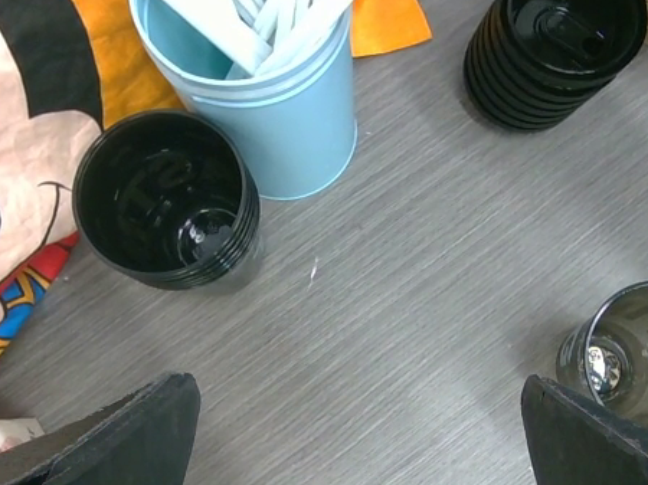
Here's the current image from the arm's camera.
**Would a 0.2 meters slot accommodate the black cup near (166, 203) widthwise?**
Yes.

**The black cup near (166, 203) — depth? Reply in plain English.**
It's roughly 0.355 meters from the lens.

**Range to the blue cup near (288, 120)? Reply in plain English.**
Close to 0.299 meters.

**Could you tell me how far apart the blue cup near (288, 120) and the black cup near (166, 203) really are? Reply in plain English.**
Estimated: 0.107 meters.

